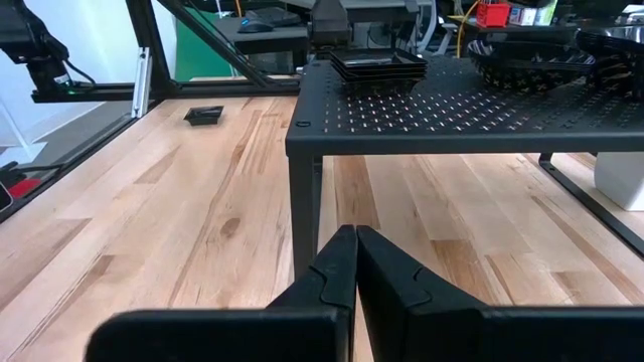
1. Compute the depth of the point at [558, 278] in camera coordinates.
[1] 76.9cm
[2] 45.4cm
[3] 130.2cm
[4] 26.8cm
[4]
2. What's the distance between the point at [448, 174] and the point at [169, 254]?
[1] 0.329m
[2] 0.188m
[1]
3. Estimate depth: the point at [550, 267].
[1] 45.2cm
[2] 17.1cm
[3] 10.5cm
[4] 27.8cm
[4]
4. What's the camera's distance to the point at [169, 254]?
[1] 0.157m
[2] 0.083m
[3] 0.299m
[3]
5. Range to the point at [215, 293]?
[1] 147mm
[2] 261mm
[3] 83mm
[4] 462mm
[2]
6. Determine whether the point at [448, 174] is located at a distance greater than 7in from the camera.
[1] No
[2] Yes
[2]
